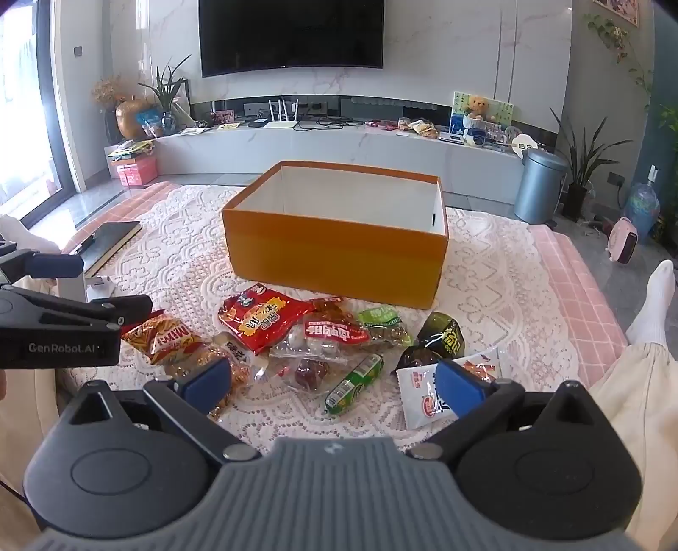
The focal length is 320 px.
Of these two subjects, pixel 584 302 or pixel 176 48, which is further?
pixel 176 48

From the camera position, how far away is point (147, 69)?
169.5cm

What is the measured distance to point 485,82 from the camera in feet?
4.844

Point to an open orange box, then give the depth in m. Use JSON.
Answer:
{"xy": [334, 258], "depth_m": 0.404}

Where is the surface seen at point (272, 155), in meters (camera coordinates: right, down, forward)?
(-0.395, -0.811, 1.830)

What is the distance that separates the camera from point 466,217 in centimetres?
63.6

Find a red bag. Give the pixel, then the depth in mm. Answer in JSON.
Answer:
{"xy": [262, 318], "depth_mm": 366}

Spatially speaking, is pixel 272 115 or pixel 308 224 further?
pixel 272 115

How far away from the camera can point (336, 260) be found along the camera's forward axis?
40.7 centimetres

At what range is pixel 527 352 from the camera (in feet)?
1.172

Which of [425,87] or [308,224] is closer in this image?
[308,224]

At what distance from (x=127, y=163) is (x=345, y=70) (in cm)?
164.0

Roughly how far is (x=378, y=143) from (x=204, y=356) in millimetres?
1645

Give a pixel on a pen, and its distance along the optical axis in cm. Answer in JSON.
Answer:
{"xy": [86, 243], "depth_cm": 53.9}

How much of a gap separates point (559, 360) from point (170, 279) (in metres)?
0.601

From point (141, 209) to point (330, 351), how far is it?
67.4 centimetres

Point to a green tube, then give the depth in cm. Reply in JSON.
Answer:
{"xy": [354, 384], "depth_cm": 31.4}

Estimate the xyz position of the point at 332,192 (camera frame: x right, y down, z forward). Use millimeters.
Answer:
(-7, -174, 571)

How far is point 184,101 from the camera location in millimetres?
1875

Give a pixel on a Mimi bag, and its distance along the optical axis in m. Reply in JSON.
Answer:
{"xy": [165, 335], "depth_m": 0.326}

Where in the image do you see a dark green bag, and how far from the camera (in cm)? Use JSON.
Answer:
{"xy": [436, 339], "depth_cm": 33.7}

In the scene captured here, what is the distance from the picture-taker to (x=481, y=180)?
1645 millimetres

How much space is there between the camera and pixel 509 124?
1573 mm
